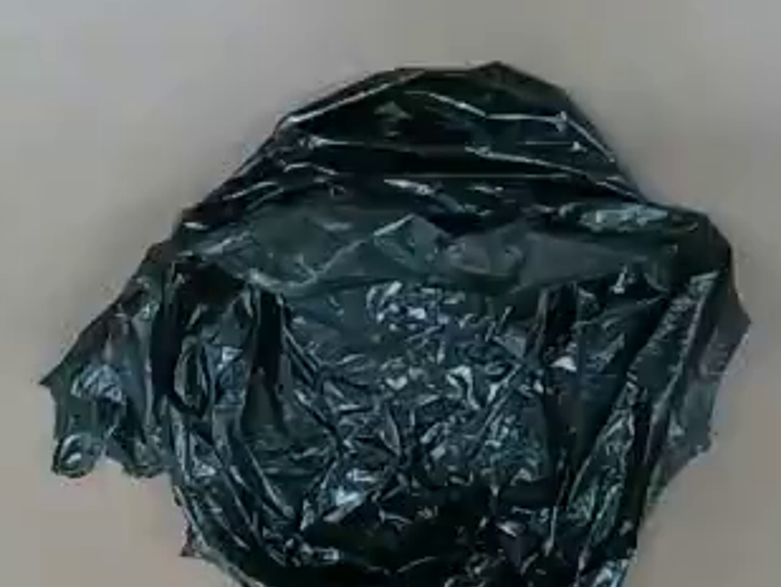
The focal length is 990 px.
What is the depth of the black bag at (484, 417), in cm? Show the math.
Actual span ~ 32.2 cm
Edges: (206, 201), (635, 535)
Apparent span = sqrt((635 - 206)**2 + (535 - 201)**2) = 544 px
Distance from the camera = focal length * actual span / apparent span = 990 * 32.2 / 544 = 58.6 cm
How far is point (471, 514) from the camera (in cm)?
63.0
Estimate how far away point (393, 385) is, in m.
0.60
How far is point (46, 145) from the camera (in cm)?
56.7
